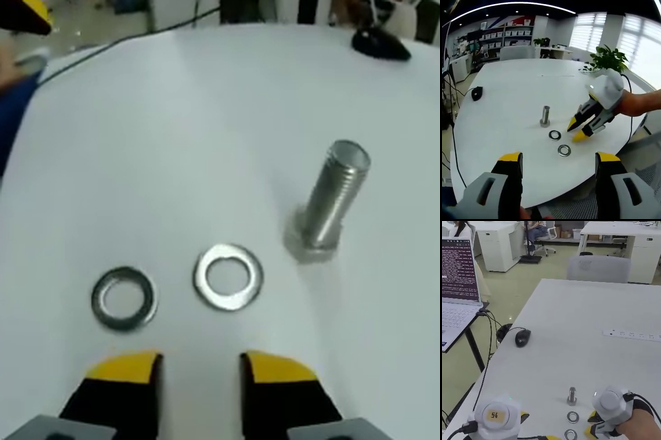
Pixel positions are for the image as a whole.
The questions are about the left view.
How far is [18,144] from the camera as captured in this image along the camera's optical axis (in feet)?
0.710

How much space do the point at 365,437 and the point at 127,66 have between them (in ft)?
1.165

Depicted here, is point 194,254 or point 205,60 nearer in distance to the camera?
point 194,254

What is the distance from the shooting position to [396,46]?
0.316 meters

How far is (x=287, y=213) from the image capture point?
0.173m

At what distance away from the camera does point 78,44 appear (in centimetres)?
225.9

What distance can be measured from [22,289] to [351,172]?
180mm

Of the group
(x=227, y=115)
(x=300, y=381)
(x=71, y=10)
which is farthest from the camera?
(x=71, y=10)

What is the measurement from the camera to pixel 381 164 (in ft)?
0.657

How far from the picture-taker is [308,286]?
0.483 ft

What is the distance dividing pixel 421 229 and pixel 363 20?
198.9 centimetres

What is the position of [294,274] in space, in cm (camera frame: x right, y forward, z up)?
(4.0, 15.1, -2.9)

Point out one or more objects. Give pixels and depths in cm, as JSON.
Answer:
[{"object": "bolt", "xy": [334, 209], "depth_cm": 12.6}]

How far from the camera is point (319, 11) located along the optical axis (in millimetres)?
1556

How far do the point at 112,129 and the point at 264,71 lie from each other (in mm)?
166

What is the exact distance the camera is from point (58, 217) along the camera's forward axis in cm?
17.1

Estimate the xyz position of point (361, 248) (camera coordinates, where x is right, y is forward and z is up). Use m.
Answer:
(0.085, 0.160, -0.016)

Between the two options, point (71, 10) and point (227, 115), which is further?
point (71, 10)
